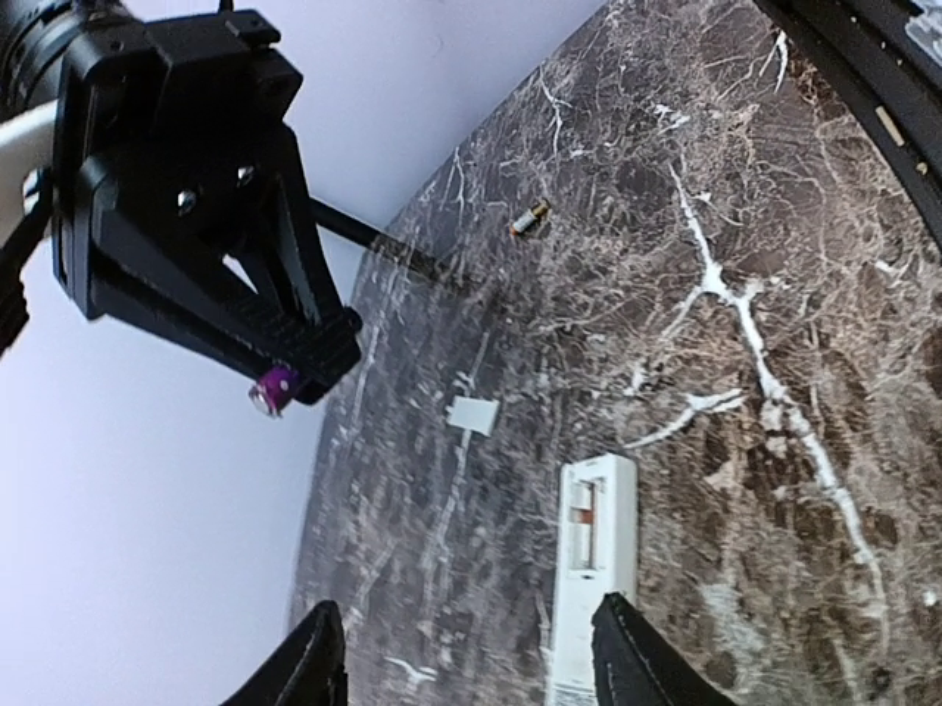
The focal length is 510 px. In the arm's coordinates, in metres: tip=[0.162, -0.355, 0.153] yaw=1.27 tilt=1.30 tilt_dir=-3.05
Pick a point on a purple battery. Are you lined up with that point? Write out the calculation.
Purple battery: pixel (273, 393)
Spot straight below the gripper: (763, 618)
Gap right in the picture ~ -0.028 m
Gap up in the picture ~ 0.055 m
Picture right, in the arm's axes = (cos(yaw), sin(yaw)) = (cos(1.27), sin(1.27)) = (0.296, 0.955)
Picture up, in the arm's axes = (-sin(yaw), cos(yaw)) = (-0.955, 0.296)
Move = gap right * picture right + gap up * picture up = -0.028 * (0.296, 0.955) + 0.055 * (-0.955, 0.296) = (-0.061, -0.010) m
Target = tip + move = (0.162, -0.355) + (-0.061, -0.010) = (0.101, -0.365) m
Length of the move = sqrt((-0.061)**2 + (-0.010)**2) = 0.062 m
Lined up (within 0.02 m)? 0.062 >= 0.02, so no
